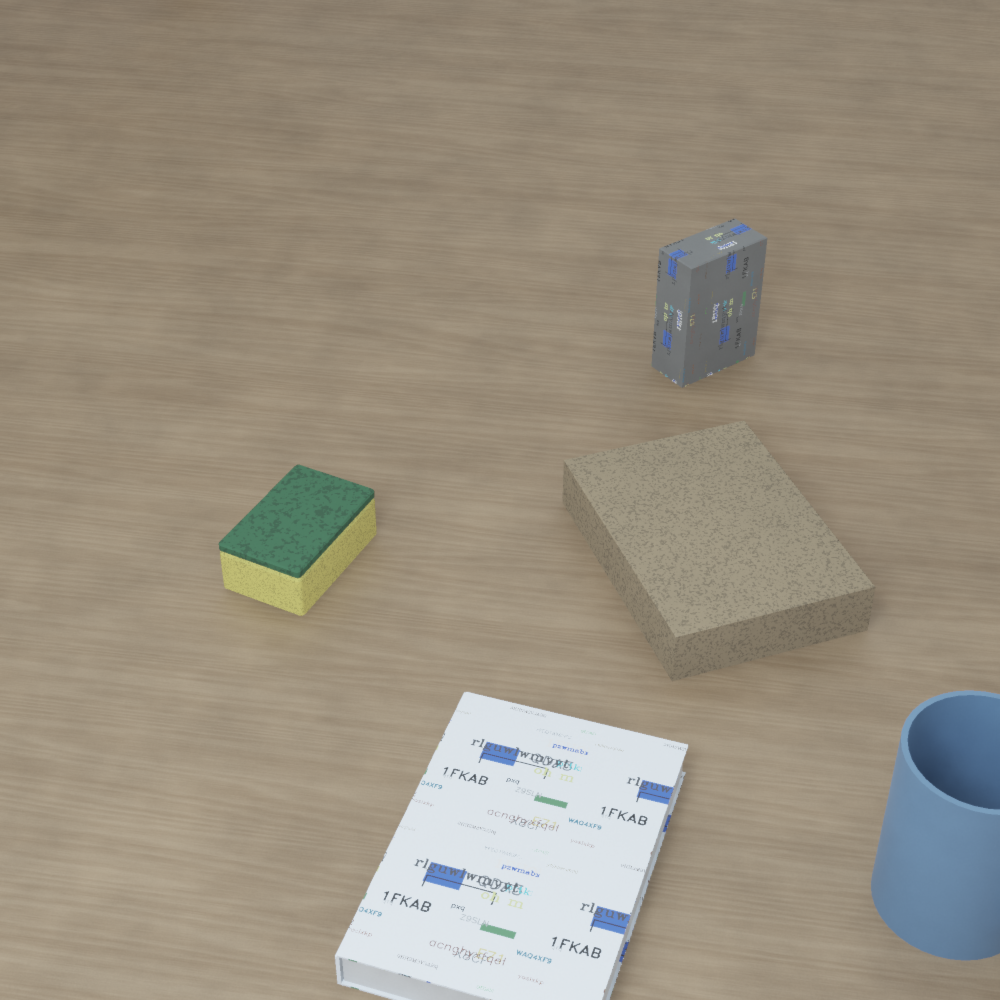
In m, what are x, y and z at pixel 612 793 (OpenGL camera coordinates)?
(0.056, -0.147, -0.880)

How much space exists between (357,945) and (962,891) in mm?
277

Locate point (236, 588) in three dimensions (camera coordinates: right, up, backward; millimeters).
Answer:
(-154, -52, -1025)

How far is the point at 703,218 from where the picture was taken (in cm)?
137.1

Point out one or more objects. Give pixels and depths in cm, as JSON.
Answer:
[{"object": "sponge", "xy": [298, 539], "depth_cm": 101.2}]

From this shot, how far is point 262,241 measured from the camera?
1.343 m

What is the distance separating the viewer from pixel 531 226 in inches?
53.60

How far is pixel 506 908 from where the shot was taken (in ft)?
2.704

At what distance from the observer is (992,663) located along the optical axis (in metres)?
0.984

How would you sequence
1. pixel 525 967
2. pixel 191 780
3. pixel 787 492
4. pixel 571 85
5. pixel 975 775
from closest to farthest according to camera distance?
pixel 525 967
pixel 975 775
pixel 191 780
pixel 787 492
pixel 571 85

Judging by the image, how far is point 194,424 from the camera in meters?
1.159

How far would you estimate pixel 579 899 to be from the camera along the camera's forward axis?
82.8cm

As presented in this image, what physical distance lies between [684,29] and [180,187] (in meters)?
0.527

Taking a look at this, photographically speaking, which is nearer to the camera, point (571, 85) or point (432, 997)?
point (432, 997)

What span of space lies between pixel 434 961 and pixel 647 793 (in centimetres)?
14.5

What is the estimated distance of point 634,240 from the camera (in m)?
1.345

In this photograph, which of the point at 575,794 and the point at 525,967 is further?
the point at 575,794

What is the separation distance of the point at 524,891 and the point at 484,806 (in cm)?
5.6
